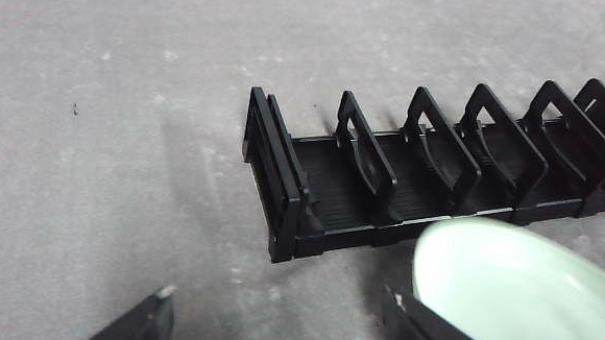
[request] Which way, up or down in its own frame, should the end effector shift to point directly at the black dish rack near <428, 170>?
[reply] down
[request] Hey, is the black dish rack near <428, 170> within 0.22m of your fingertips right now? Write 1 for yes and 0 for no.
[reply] 0
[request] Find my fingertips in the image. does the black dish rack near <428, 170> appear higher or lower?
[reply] higher
